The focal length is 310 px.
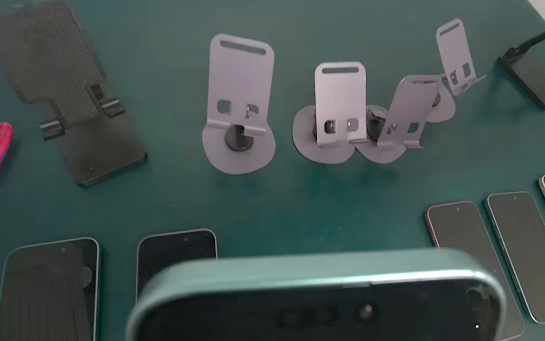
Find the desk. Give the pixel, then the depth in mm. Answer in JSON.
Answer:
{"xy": [309, 204], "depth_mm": 357}

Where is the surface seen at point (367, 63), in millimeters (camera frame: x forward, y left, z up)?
(473, -147, 152)

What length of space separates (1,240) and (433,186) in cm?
45.9

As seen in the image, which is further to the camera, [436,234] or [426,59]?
[426,59]

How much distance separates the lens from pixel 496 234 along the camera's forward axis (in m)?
0.36

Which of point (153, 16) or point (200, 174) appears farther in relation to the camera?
point (153, 16)

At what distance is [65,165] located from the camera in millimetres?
359

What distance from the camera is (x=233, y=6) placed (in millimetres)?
502

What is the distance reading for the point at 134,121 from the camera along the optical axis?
1.280ft

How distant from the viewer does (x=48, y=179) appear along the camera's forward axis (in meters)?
0.35

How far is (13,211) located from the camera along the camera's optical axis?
0.33 meters

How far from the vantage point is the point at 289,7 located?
51.4 centimetres

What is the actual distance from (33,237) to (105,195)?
6.6cm

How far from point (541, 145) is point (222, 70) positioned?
1.545 ft

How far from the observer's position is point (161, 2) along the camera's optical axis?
1.604 ft

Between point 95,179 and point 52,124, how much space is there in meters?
0.06

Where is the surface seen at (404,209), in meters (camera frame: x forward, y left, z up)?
(0.362, -0.161, -0.045)

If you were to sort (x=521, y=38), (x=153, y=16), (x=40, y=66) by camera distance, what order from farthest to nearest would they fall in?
(x=521, y=38) > (x=153, y=16) > (x=40, y=66)
